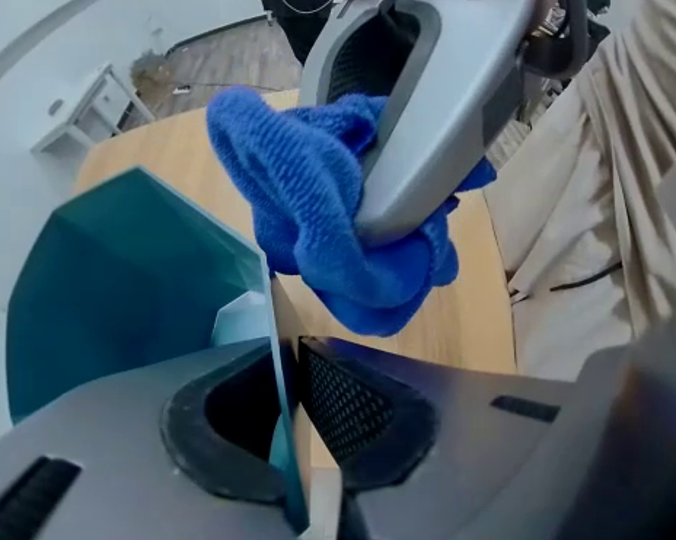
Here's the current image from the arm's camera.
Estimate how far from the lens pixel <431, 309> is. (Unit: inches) about 15.0in
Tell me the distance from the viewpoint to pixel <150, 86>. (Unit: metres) about 1.495m
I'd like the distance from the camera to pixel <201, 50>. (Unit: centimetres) about 172.8cm
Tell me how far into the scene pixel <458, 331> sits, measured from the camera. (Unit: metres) about 0.376m
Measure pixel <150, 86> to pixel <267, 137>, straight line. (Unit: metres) about 3.410m
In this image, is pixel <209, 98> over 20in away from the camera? yes
